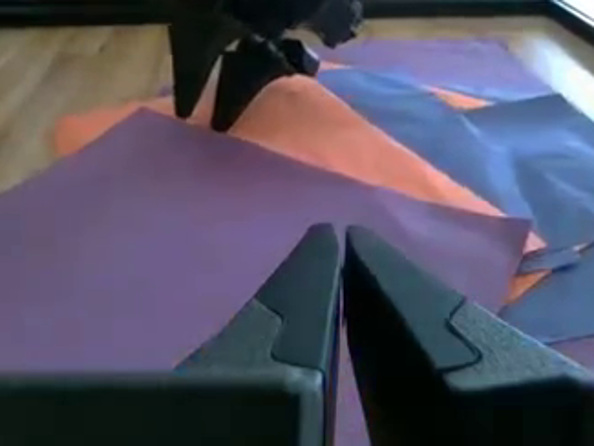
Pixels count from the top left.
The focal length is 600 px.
Input: Is the orange sheet near 331,139 still farther away than 710 millimetres along the line the tool tip is pointing? Yes or no?
Output: No.
